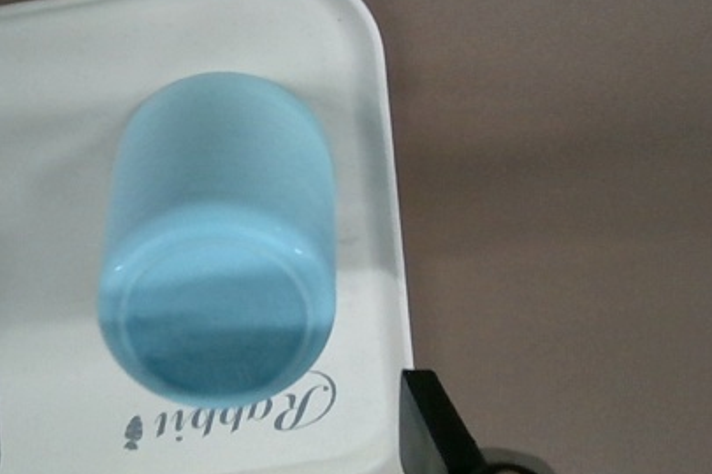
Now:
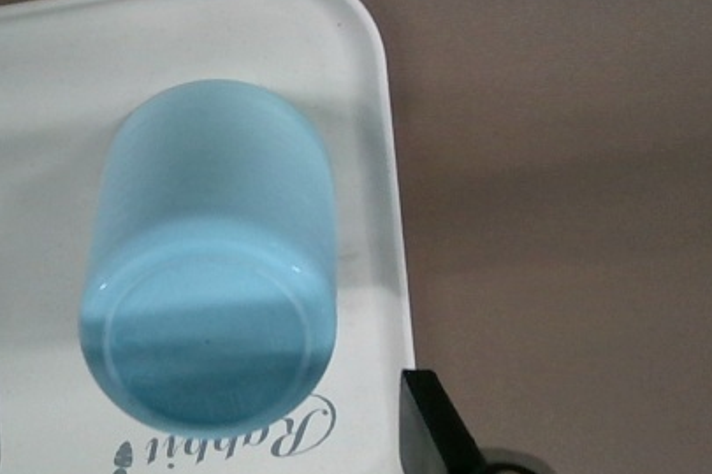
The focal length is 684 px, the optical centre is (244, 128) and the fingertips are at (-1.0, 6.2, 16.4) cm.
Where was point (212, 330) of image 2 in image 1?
[220, 307]
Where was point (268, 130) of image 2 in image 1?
[271, 121]
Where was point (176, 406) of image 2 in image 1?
[187, 378]
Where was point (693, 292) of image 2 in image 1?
[681, 273]
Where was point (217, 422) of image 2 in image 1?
[224, 393]
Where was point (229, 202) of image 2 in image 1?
[235, 189]
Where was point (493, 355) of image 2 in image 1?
[486, 334]
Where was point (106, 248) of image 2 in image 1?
[120, 232]
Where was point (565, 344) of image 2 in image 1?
[557, 324]
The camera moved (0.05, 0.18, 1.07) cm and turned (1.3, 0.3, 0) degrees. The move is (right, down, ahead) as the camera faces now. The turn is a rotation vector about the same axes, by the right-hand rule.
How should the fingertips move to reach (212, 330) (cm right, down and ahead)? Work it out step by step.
In image 1: (220, 307)
Lens distortion: small
Without the rotation = (220, 307) rotated by (-1.3, -0.3, 0) degrees = (216, 324)
Shift in y = 324 - 330 = -6 px, too small to triangulate
Depth ≈ 14.0 cm
Right of the camera = (x - centre x) * depth / focal length = (212 - 244) * 14.0 / 684 = -0.7 cm
Down from the camera = (y - centre y) * depth / focal length = (330 - 128) * 14.0 / 684 = 4.1 cm
From the fingertips = (right, down, depth) - fingertips = (-0.7, 4.1, 14.0) - (-1.0, 6.2, 16.4) = (0.3, -2.1, -2.4) cm
Between the fingers? no
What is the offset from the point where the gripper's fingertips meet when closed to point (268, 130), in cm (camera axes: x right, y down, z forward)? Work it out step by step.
In image 1: (271, 121)
Lens distortion: small
Without the rotation = (271, 121) rotated by (-1.3, -0.3, 0) degrees = (267, 137)
Shift in y = 137 - 130 = 7 px, too small to triangulate
Depth ≈ 19.2 cm
Right of the camera = (x - centre x) * depth / focal length = (268 - 244) * 19.2 / 684 = 0.7 cm
Down from the camera = (y - centre y) * depth / focal length = (130 - 128) * 19.2 / 684 = 0.1 cm
From the fingertips = (right, down, depth) - fingertips = (0.7, 0.1, 19.2) - (-1.0, 6.2, 16.4) = (1.7, -6.1, 2.8) cm
Between the fingers? no
